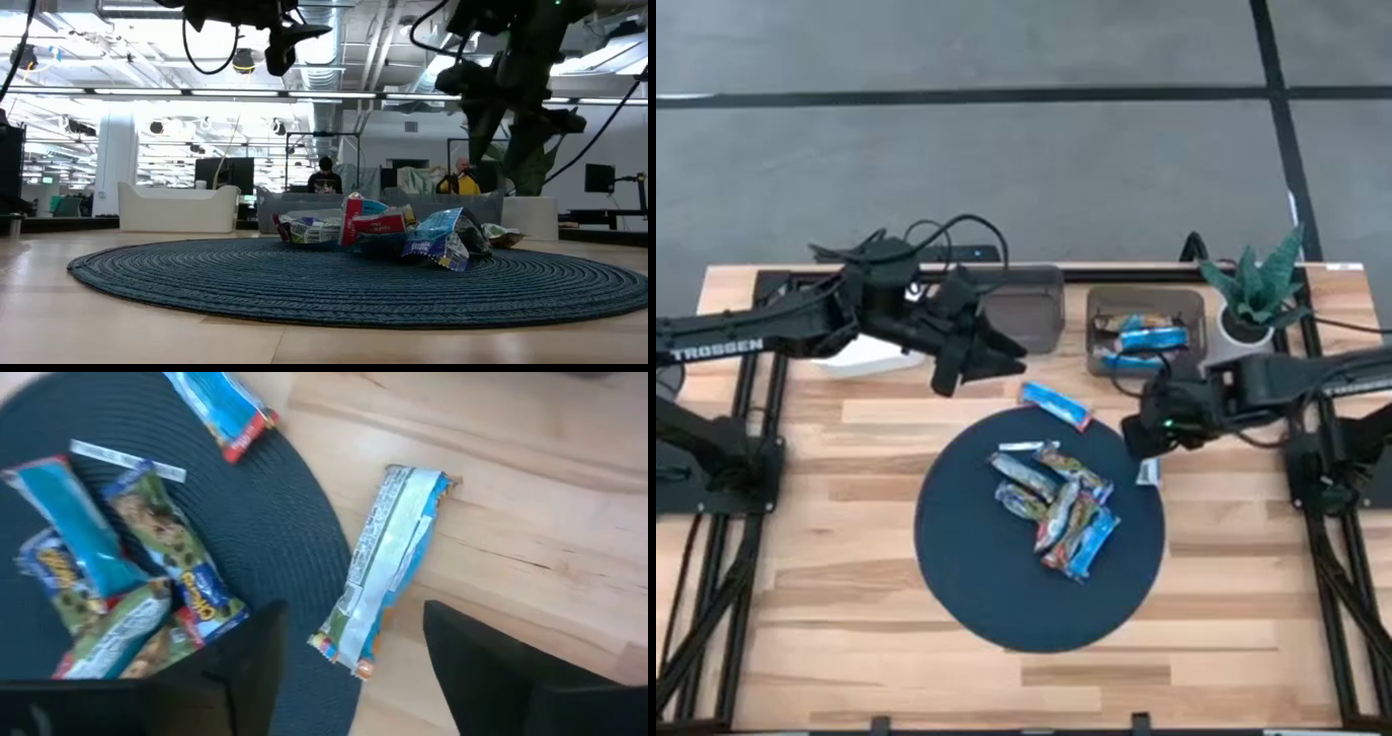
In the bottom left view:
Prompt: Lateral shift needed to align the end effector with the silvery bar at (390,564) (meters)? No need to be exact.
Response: I'd say 0.02 meters right.

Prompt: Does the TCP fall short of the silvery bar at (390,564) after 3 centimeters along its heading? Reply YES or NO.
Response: YES

